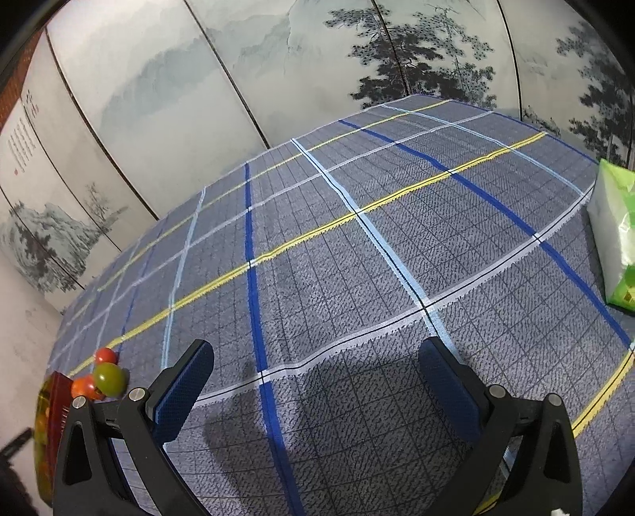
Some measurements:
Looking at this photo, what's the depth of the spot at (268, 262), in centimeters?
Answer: 20.7 centimeters
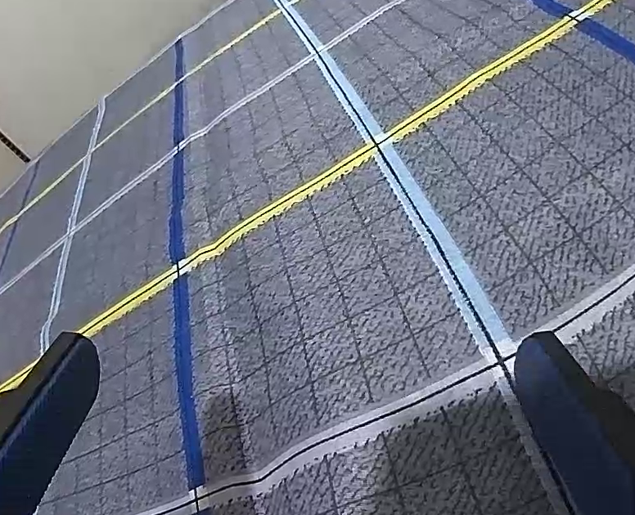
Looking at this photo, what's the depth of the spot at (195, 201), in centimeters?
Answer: 25.2 centimeters
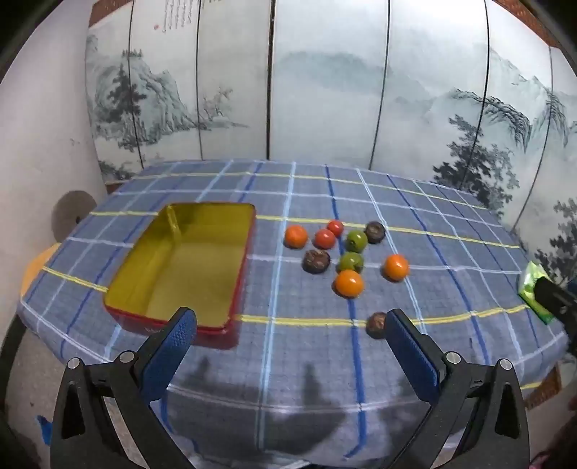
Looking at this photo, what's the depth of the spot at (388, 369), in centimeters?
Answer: 20.9 centimeters
